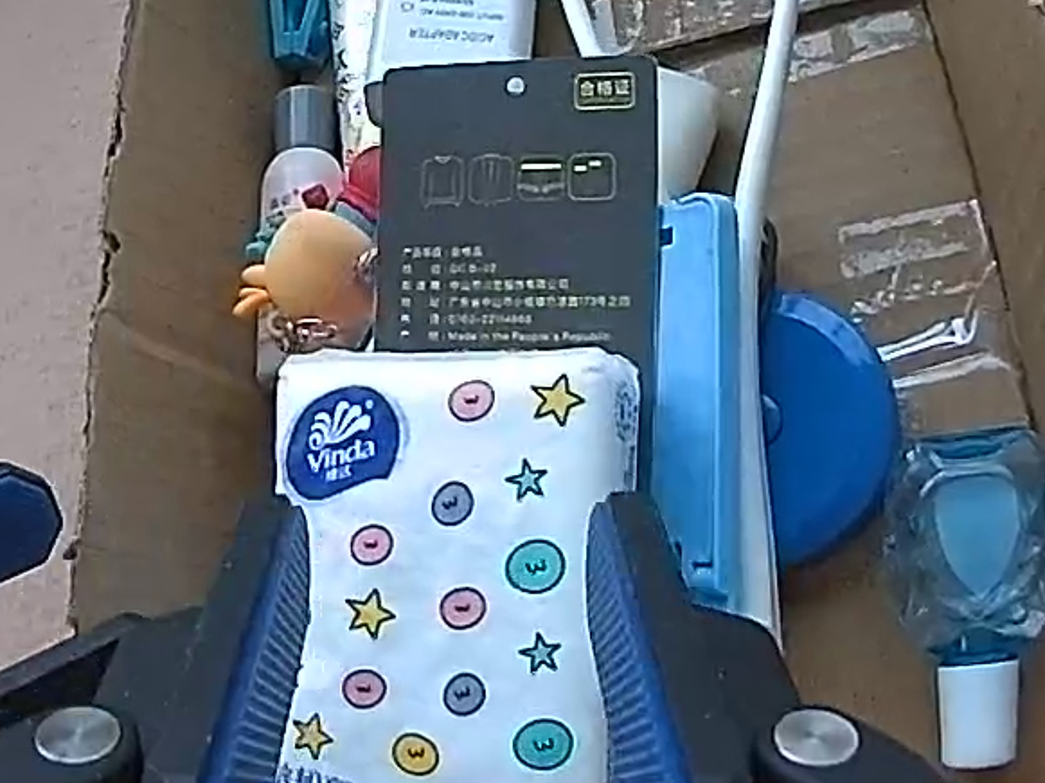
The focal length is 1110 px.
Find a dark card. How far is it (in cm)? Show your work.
Position in the image: (522, 171)
Edge pixels: (384, 209), (658, 215)
Size in pixels = √((658 - 384)² + (215 - 209)²) = 274 px
Actual size ≈ 4.7 cm
Distance = focal length × actual size / size in pixels = 1110 × 4.7 / 274 = 19.0 cm
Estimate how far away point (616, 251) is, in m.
0.181
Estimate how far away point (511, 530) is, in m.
0.149
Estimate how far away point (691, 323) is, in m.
0.170
